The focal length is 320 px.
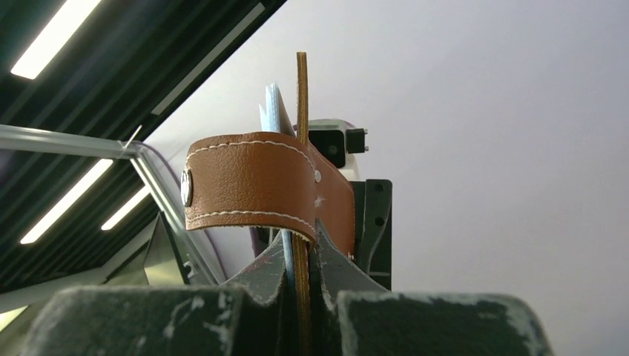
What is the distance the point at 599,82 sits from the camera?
1.783 feet

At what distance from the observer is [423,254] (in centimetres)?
62.9

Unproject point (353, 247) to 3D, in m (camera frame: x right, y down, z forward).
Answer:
(0.028, 0.049, 0.235)

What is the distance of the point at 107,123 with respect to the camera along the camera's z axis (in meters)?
2.376

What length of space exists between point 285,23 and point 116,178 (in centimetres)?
298.7

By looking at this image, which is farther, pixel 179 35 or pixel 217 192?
pixel 179 35

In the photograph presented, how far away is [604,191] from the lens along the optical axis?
54.0cm

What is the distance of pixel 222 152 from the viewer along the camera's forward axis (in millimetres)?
96

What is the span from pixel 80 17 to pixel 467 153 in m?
1.897

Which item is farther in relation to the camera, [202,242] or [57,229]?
[57,229]

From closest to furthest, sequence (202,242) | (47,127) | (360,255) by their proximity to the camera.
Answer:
(360,255)
(202,242)
(47,127)

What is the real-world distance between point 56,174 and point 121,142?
2.324m

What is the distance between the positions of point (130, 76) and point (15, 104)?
641mm

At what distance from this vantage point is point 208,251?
770 mm

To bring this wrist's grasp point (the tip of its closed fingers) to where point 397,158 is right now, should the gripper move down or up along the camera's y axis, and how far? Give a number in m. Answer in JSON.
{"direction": "up", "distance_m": 0.064}

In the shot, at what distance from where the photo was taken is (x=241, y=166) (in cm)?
9.4

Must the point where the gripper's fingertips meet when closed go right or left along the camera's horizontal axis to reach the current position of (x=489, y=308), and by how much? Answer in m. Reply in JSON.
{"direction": "right", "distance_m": 0.022}

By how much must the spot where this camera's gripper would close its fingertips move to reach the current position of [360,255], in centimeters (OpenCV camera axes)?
(3.7, 3.3, 8.0)

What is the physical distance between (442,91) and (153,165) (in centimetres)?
70.5

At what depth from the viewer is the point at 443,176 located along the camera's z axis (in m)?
0.617

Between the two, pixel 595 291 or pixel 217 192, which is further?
pixel 595 291

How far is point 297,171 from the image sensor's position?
0.330 feet

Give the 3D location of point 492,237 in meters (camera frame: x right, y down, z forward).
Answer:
(0.330, 0.107, 0.591)

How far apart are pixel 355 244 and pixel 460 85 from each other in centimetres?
50.1

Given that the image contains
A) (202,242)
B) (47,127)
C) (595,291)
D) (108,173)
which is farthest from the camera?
(108,173)

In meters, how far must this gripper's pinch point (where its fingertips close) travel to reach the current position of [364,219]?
0.108

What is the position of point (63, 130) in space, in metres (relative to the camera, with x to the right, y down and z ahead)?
(-1.695, -0.338, 2.138)
